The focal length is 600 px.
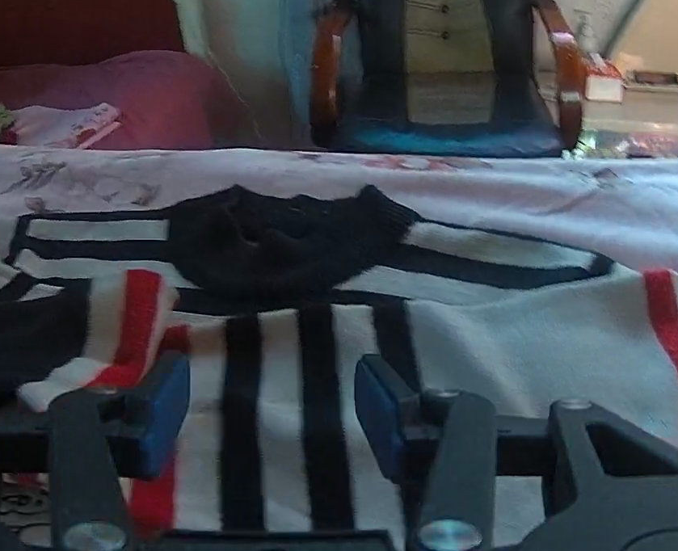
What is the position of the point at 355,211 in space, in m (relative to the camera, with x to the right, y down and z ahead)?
(0.010, -0.039, 0.370)

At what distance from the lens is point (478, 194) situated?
0.389 metres

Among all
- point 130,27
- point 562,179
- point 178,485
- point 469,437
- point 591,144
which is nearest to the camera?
point 469,437

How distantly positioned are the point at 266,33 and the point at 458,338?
1520 millimetres

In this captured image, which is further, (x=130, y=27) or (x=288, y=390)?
(x=130, y=27)

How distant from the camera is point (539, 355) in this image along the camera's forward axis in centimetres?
27.1

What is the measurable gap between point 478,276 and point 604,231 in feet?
0.305

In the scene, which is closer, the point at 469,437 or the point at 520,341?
the point at 469,437

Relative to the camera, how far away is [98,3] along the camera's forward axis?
155.5 centimetres

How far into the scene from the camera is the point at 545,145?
110.3cm

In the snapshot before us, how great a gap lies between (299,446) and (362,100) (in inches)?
45.88

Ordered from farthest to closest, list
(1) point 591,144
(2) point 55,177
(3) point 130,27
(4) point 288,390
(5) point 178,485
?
(3) point 130,27 → (1) point 591,144 → (2) point 55,177 → (4) point 288,390 → (5) point 178,485

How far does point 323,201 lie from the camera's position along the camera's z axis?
0.385m

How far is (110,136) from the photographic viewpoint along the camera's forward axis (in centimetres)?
126.0

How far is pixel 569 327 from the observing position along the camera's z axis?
281 mm

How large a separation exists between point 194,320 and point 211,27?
1524 millimetres

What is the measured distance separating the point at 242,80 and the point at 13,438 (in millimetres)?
1734

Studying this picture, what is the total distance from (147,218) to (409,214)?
17.1cm

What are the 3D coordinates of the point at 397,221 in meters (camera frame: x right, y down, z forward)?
(0.035, -0.032, 0.358)

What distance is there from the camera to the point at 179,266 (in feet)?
1.143

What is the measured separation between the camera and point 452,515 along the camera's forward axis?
0.218 ft

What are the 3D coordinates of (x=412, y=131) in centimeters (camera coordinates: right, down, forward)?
(15.1, -28.8, 119.0)

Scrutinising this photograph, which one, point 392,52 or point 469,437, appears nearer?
point 469,437
